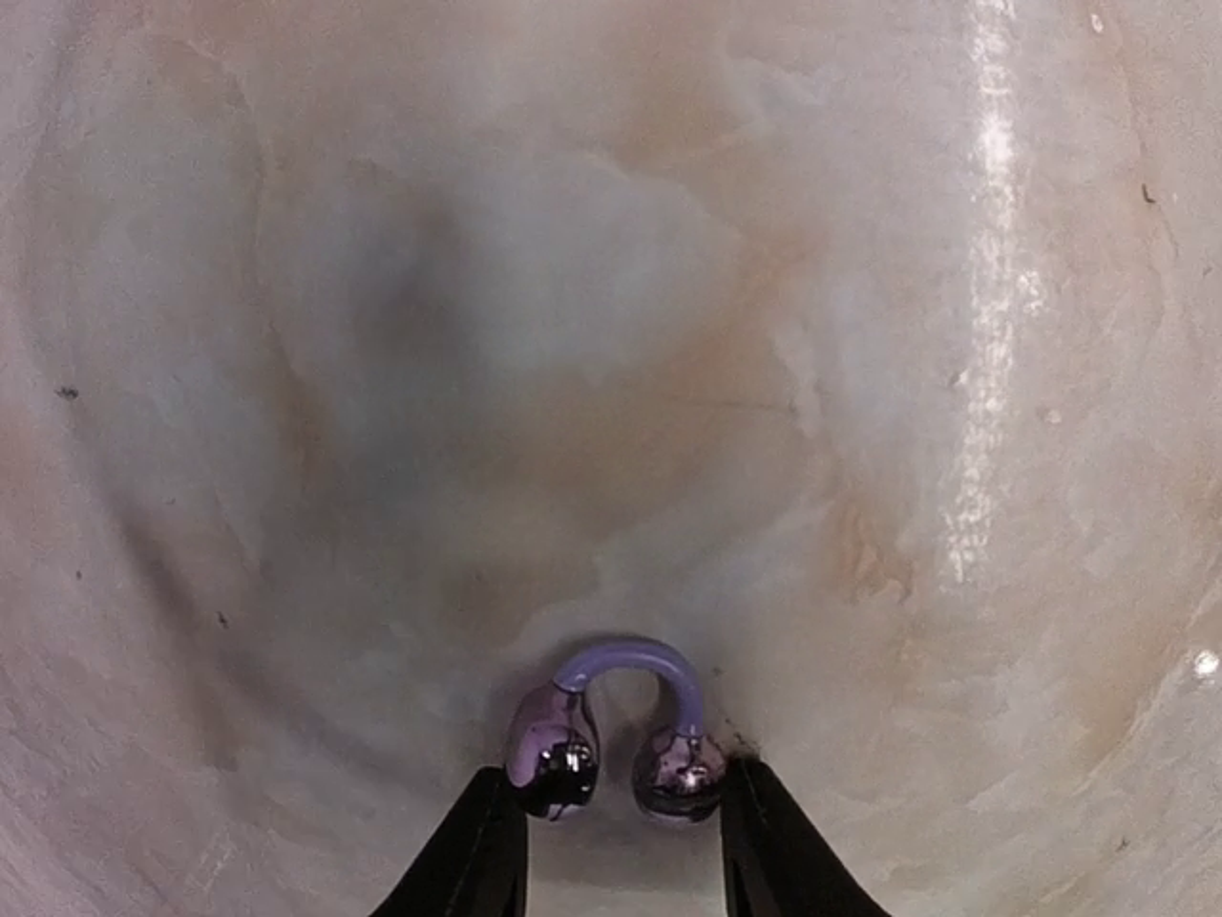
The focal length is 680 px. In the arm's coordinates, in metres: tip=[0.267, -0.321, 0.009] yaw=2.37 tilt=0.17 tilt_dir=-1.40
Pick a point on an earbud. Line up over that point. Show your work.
Earbud: pixel (554, 736)
Where the gripper would land: (621, 793)
Error right in the image ≈ -0.008 m
Error up in the image ≈ 0.016 m
Image right, in the arm's axes = (cos(yaw), sin(yaw)) = (cos(2.37), sin(2.37)) = (-0.717, 0.697)
Image up, in the arm's axes = (-sin(yaw), cos(yaw)) = (-0.697, -0.717)
Move = error right · image right + error up · image up = -0.008 · (-0.717, 0.697) + 0.016 · (-0.697, -0.717) = (-0.005, -0.017) m
New position = tip + move = (0.267, -0.321) + (-0.005, -0.017) = (0.262, -0.338) m
Length of the move = √((-0.005)² + (-0.017)²) = 0.018 m
Lined up already (within 0.02 m)? 0.018 < 0.02, so yes
